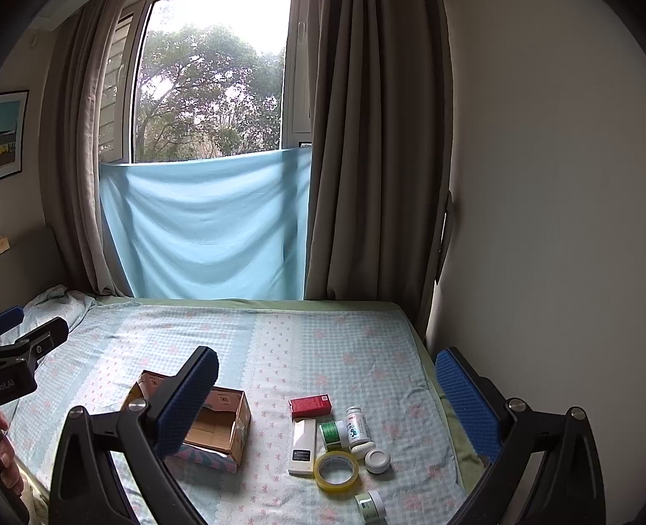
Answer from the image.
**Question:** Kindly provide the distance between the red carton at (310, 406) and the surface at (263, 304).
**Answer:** I get 49.7 centimetres.

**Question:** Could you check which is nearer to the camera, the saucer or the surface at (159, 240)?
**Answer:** The camera can't see the saucer from here.

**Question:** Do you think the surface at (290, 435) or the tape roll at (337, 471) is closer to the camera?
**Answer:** The tape roll at (337, 471) is the nearer one.

